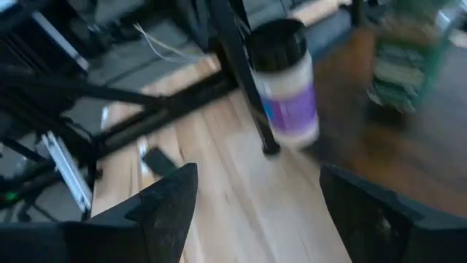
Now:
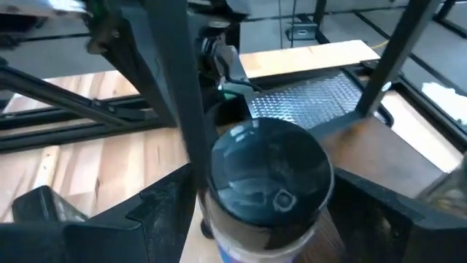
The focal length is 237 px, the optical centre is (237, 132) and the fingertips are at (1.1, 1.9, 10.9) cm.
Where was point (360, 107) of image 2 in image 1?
[353, 22]
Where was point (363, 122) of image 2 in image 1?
[360, 30]
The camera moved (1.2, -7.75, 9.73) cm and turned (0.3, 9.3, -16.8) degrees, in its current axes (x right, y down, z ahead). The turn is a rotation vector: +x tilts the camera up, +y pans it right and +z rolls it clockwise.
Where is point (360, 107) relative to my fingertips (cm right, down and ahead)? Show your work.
Match in image 1: (353, 22)
Lens distortion: small
Corrected for the turn = (353, 22) rotated by (-0.3, -9.3, 16.8) degrees = (333, 61)
Disparity in y = 61 − 107 = -46 px
Pixels from centre = 61 − 132 = -71 px
Depth = (focal length × move down − pixels from centre × move ahead) ÷ disparity = (237 × (-7.75) − (-71) × 9.73) ÷ (-46) = (-1836.75 − (-690.83)) ÷ (-46) = -1145.92 ÷ (-46) = 24.9 cm
Right of the camera = (x − centre x) × depth ÷ focal length = (360 − 237) × 24.9 ÷ 237 = 12.9 cm
Down from the camera = (y − centre y) × depth ÷ focal length = (107 − 132) × 24.9 ÷ 237 = -2.6 cm
Offset = (right, down, depth) − fingertips = (12.9, -2.6, 24.9) − (1.1, 1.9, 10.9) = (11.8, -4.5, 14.0) cm
Between the fingers? no
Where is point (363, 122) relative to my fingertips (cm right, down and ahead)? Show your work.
Match in image 1: (360, 30)
Lens distortion: small
Corrected for the turn = (360, 30) rotated by (-0.3, -9.3, 16.8) degrees = (336, 70)
Disparity in y = 70 − 122 = -52 px
Pixels from centre = 70 − 132 = -62 px
Depth = (focal length × move down − pixels from centre × move ahead) ÷ disparity = (237 × (-7.75) − (-62) × 9.73) ÷ (-52) = (-1836.75 − (-603.26)) ÷ (-52) = -1233.49 ÷ (-52) = 23.7 cm
Right of the camera = (x − centre x) × depth ÷ focal length = (363 − 237) × 23.7 ÷ 237 = 12.6 cm
Down from the camera = (y − centre y) × depth ÷ focal length = (122 − 132) × 23.7 ÷ 237 = -1.0 cm
Offset = (right, down, depth) − fingertips = (12.6, -1.0, 23.7) − (1.1, 1.9, 10.9) = (11.5, -2.9, 12.8) cm
Between the fingers? no
